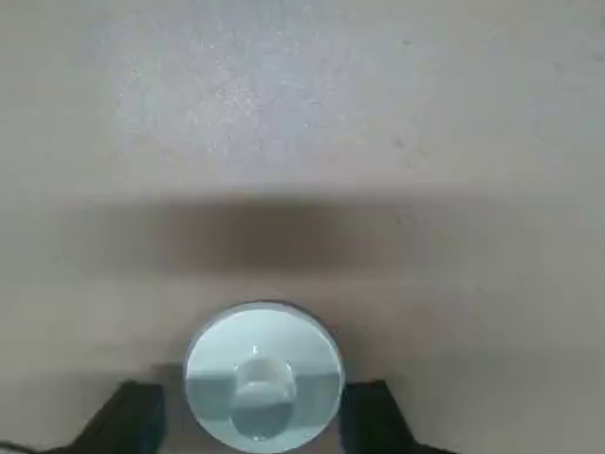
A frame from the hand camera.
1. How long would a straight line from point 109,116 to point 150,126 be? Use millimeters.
15 millimeters.
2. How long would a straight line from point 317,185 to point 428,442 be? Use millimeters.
115 millimeters.
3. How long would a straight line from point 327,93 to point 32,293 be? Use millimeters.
135 millimeters.
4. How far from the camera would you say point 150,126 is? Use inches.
6.4 inches.
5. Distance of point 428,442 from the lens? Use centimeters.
18.4 centimeters.
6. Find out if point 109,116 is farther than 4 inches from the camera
Yes.
